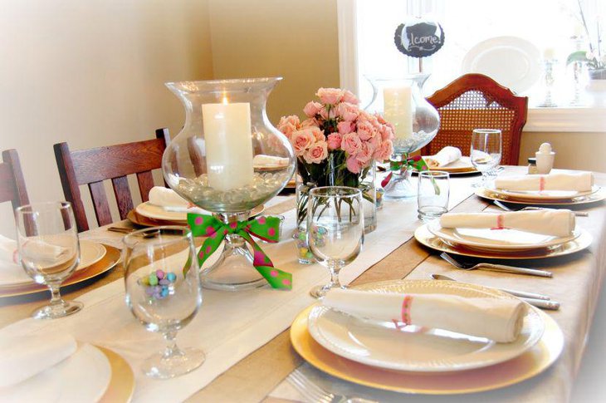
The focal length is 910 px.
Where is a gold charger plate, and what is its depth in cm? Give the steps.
Position in the image: (427, 379)
Edge pixels: (293, 346), (547, 366)
Size in the image = √((547 - 293)² + (366 - 346)²) = 255 px
Actual size ≈ 29.3 cm
Distance = focal length · actual size / size in the image = 910 · 29.3 / 255 = 104.6 cm
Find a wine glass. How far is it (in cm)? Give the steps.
Position in the image: (163, 292)
Edge pixels: (155, 228), (175, 375)
Size in the image = √((175 - 155)² + (375 - 228)²) = 148 px
Actual size ≈ 17.7 cm
Distance = focal length · actual size / size in the image = 910 · 17.7 / 148 = 108.8 cm
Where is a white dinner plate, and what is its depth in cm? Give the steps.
Position in the image: (417, 338)
Edge pixels: (310, 331), (540, 336)
Size in the image = √((540 - 310)² + (336 - 331)²) = 230 px
Actual size ≈ 27.8 cm
Distance = focal length · actual size / size in the image = 910 · 27.8 / 230 = 110.0 cm
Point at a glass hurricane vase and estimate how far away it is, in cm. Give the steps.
Position in the image: (228, 164)
Edge pixels: (223, 81), (233, 290)
Size in the image = √((233 - 223)² + (290 - 81)²) = 209 px
Actual size ≈ 32.6 cm
Distance = focal length · actual size / size in the image = 910 · 32.6 / 209 = 141.9 cm
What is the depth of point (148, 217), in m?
1.82
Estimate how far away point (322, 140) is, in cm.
158.7
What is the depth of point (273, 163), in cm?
143.4
